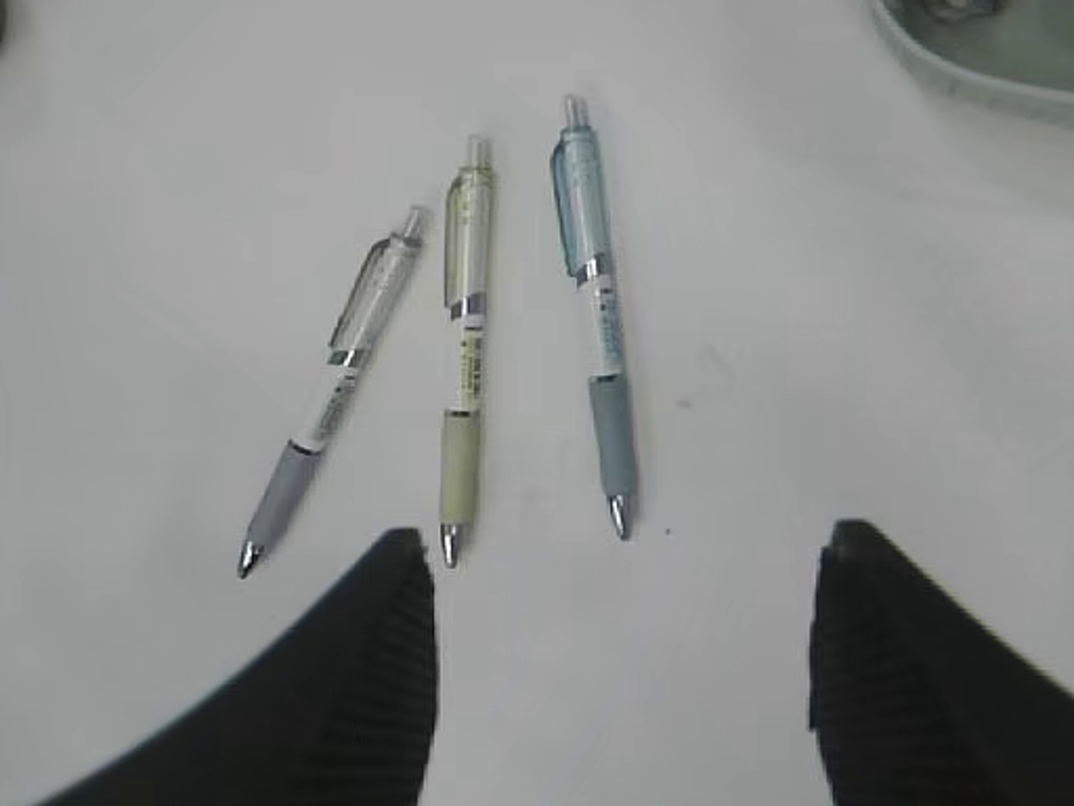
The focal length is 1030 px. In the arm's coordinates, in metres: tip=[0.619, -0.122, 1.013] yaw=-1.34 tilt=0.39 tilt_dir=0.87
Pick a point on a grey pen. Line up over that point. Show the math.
Grey pen: at (393, 261)
Where the gripper would land: (766, 337)
Offset right in the image ~ -0.128 m
Offset up in the image ~ 0.024 m
Image right, in the arm's axes = (cos(yaw), sin(yaw)) = (cos(-1.34), sin(-1.34)) = (0.229, -0.973)
Image up, in the arm's axes = (-sin(yaw), cos(yaw)) = (0.973, 0.229)
Move = offset right * image right + offset up * image up = -0.128 * (0.229, -0.973) + 0.024 * (0.973, 0.229) = (-0.006, 0.130) m
New position = tip + move = (0.619, -0.122) + (-0.006, 0.130) = (0.613, 0.008) m
Length of the move = sqrt((-0.006)**2 + 0.130**2) = 0.130 m
Already lined up (within 0.02 m)? 0.130 >= 0.02, so no
